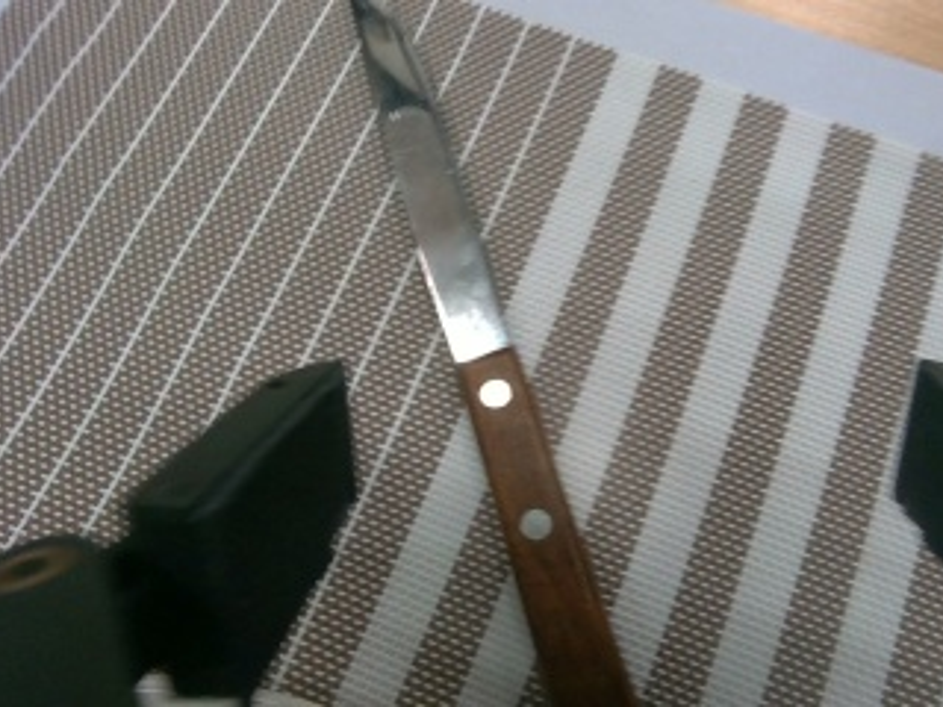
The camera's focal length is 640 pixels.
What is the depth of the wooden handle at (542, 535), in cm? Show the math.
Actual size ≈ 1.4 cm
Edges: (507, 547), (574, 525)
Size in the image = √((574 − 507)² + (547 − 525)²) = 71 px
Distance = focal length × actual size / size in the image = 640 × 1.4 / 71 = 12.6 cm
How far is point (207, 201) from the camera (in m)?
0.153
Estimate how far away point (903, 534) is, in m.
0.137
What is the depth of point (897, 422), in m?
0.143
